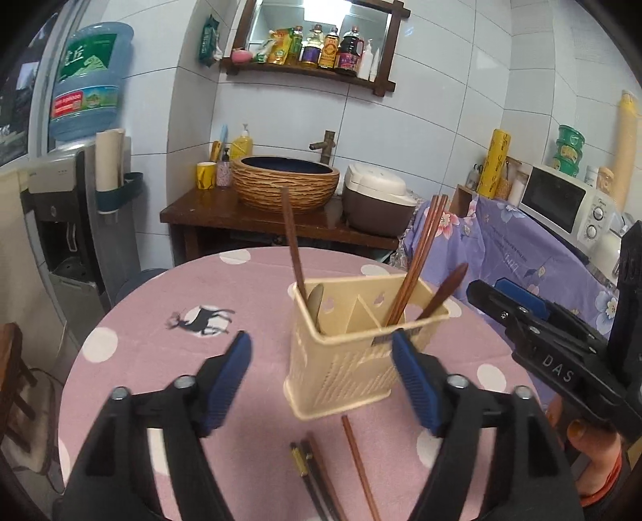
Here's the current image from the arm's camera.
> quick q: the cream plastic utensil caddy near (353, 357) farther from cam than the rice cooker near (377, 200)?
Nope.
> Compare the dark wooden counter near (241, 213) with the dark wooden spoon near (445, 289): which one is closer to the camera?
dark wooden spoon
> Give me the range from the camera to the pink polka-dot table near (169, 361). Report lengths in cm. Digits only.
26.9
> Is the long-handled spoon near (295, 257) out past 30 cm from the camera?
Nope.
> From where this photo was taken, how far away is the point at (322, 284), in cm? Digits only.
22.6
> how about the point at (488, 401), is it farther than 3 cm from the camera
Yep.
